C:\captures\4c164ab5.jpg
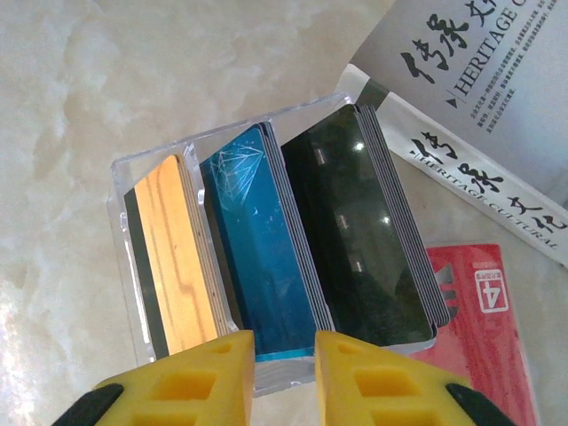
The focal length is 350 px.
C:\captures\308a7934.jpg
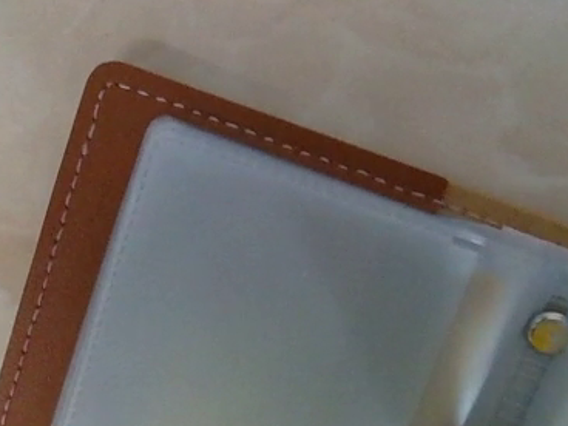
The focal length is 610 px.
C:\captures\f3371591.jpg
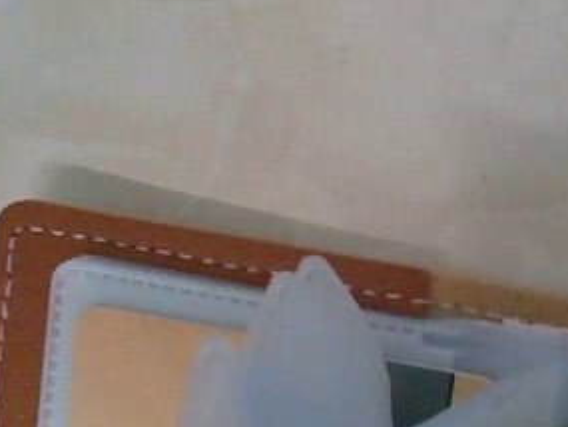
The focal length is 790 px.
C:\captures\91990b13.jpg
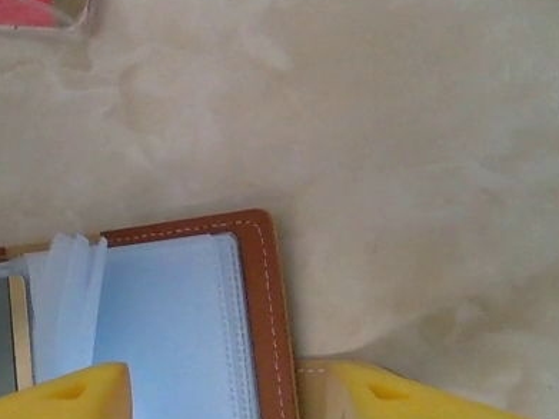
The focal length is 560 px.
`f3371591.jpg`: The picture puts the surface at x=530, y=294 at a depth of 0.087 metres.
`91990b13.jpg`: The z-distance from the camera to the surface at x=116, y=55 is 0.178 metres.
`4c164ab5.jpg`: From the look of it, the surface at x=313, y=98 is 0.211 metres from the camera.
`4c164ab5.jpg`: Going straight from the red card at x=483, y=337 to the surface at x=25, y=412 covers 0.223 metres.
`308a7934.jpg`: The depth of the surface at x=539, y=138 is 0.092 metres.
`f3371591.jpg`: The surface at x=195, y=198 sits 0.107 metres from the camera.
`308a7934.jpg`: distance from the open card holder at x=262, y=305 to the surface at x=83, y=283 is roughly 0.030 metres
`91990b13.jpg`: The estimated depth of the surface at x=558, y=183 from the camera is 0.135 metres.
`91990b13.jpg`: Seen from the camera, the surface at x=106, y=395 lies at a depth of 0.078 metres.
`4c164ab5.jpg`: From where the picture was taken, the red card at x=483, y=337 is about 0.179 metres away.
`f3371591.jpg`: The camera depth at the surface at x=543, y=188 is 0.087 metres.
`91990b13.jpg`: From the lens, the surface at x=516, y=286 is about 0.137 metres away.
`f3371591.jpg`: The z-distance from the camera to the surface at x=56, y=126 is 0.117 metres.
